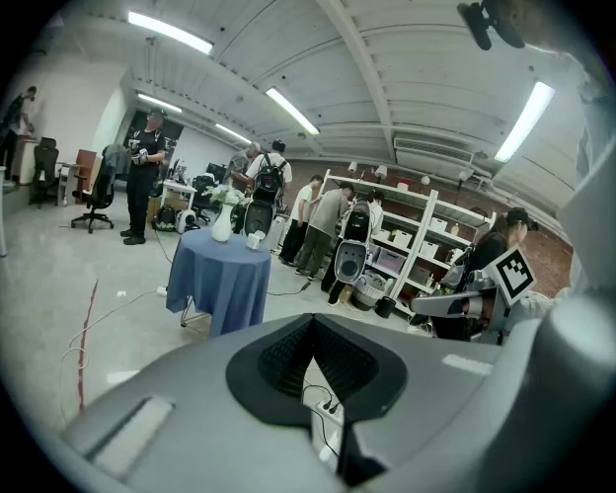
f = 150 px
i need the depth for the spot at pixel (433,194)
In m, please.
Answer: Approx. 1.744 meters
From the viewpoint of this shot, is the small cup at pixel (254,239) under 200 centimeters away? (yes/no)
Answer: Yes
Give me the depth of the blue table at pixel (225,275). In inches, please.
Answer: Approx. 22.6 inches
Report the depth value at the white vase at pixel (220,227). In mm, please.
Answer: Approx. 729 millimeters
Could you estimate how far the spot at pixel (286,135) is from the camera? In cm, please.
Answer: Approx. 353.5 centimeters
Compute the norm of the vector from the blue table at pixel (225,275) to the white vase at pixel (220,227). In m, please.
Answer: Approx. 0.296 meters
